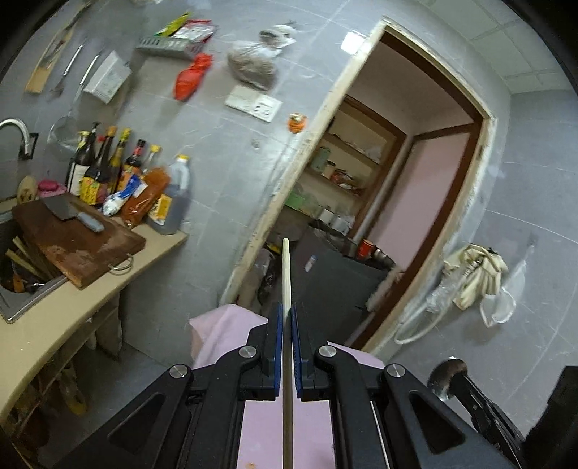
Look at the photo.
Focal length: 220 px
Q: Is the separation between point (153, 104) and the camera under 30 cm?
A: no
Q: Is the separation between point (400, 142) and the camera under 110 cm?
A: no
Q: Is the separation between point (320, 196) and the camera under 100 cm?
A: no
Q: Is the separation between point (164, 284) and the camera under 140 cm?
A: yes
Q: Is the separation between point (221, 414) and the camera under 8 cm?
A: yes
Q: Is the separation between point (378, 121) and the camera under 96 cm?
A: no
